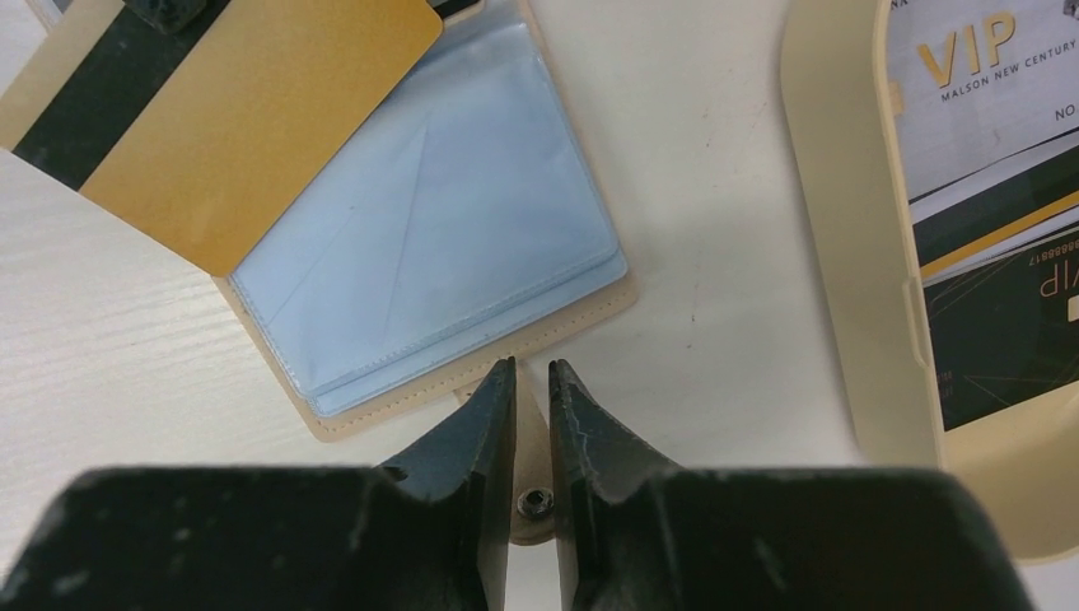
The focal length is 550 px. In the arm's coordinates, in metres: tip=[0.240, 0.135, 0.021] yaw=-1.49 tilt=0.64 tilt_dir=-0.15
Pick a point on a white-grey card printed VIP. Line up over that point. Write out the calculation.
White-grey card printed VIP: at (982, 54)
Where the gripper would land: (524, 354)
Offset right in the image ≈ 0.115 m
Offset up in the image ≈ 0.082 m
Image right, in the arm's axes = (cos(yaw), sin(yaw)) = (cos(-1.49), sin(-1.49)) = (0.081, -0.997)
Image up, in the arm's axes = (-sin(yaw), cos(yaw)) = (0.997, 0.081)
Move = offset right * image right + offset up * image up = 0.115 * (0.081, -0.997) + 0.082 * (0.997, 0.081) = (0.091, -0.108) m
Target = tip + move = (0.240, 0.135) + (0.091, -0.108) = (0.331, 0.027) m
Distance to move = sqrt(0.091^2 + (-0.108)^2) = 0.141 m
Already lined up (within 0.02 m)? 0.141 >= 0.02, so no
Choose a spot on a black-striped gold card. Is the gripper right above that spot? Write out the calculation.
Black-striped gold card: at (185, 124)
Where the gripper would land: (524, 354)
Offset right in the image ≈ -0.077 m
Offset up in the image ≈ 0.062 m
Image right, in the arm's axes = (cos(yaw), sin(yaw)) = (cos(-1.49), sin(-1.49)) = (0.081, -0.997)
Image up, in the arm's axes = (-sin(yaw), cos(yaw)) = (0.997, 0.081)
Move = offset right * image right + offset up * image up = -0.077 * (0.081, -0.997) + 0.062 * (0.997, 0.081) = (0.056, 0.082) m
Target = tip + move = (0.240, 0.135) + (0.056, 0.082) = (0.296, 0.217) m
Distance to move = sqrt(0.056^2 + 0.082^2) = 0.099 m
Lined up (within 0.02 m)? 0.099 >= 0.02, so no
